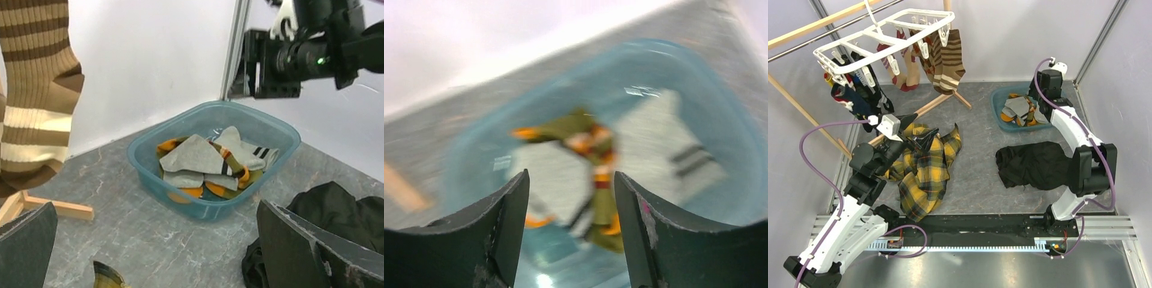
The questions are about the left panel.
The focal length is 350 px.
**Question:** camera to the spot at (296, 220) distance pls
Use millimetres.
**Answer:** 119

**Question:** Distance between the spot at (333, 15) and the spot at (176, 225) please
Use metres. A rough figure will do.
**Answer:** 0.40

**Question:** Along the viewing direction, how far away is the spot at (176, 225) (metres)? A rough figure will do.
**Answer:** 0.62

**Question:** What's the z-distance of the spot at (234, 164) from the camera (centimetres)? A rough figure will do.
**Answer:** 70

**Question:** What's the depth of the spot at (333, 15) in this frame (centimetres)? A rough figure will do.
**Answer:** 45

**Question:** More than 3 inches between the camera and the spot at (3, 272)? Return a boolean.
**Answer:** True

